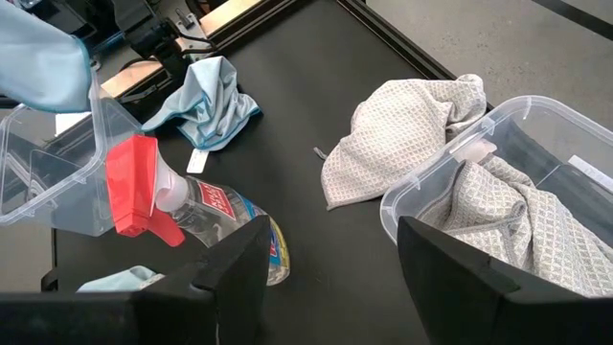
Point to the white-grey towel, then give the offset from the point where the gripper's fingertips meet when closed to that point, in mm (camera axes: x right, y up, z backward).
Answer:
(498, 207), offset (162, -11, -168)

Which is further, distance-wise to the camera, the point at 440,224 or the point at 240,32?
the point at 240,32

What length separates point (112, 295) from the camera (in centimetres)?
3.4

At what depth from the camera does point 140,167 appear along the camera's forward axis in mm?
220

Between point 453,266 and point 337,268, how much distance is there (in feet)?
1.14

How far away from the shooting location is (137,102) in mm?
670

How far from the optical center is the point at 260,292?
0.09 meters

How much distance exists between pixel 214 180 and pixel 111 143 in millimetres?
164

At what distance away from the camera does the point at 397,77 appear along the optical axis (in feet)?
1.69

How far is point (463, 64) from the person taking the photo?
1529 mm

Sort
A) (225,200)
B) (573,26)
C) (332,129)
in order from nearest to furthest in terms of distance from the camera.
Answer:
(225,200), (332,129), (573,26)

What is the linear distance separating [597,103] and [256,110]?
58.17 inches

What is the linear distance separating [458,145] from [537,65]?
1535 mm

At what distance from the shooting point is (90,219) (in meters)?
0.51

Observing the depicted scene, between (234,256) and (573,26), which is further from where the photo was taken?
(573,26)

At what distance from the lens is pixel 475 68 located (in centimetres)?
149.9

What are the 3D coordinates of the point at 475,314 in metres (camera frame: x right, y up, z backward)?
(0.036, -0.030, -0.066)

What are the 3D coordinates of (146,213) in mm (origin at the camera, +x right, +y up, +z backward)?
(-109, -26, -207)
